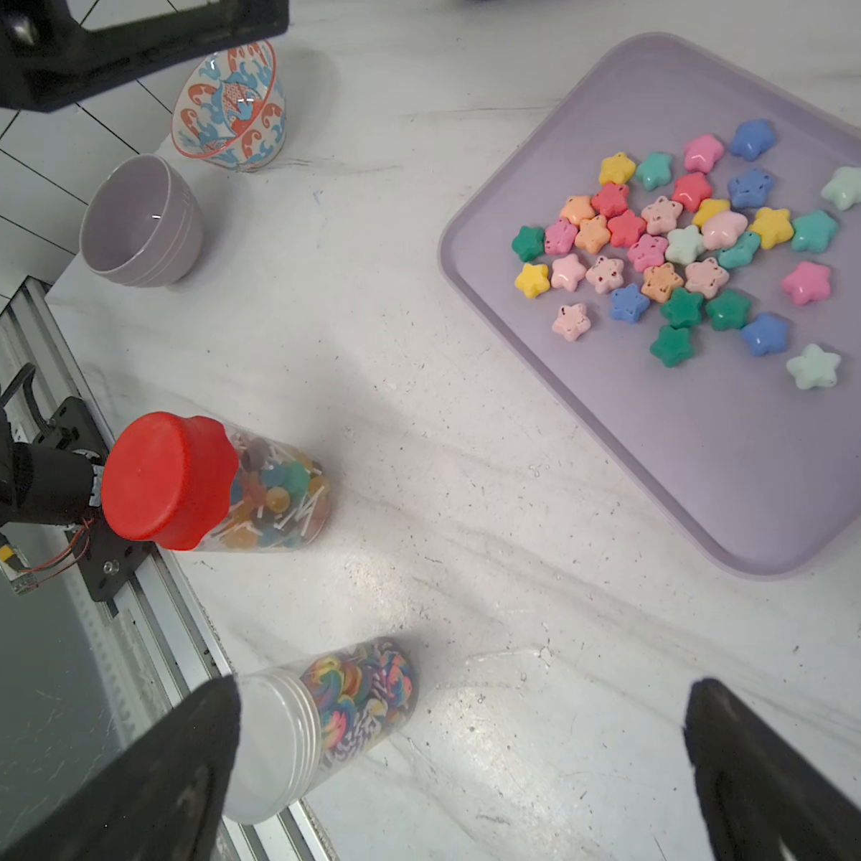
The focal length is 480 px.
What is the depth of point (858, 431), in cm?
25.7
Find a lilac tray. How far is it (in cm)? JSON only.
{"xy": [764, 461], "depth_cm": 26.9}
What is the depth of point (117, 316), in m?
0.511
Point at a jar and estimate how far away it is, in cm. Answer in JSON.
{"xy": [204, 486], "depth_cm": 25.7}
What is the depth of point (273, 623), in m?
0.359
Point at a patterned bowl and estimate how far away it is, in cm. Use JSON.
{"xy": [229, 112], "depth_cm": 47.4}
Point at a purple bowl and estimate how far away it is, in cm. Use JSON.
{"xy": [133, 219], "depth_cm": 47.0}
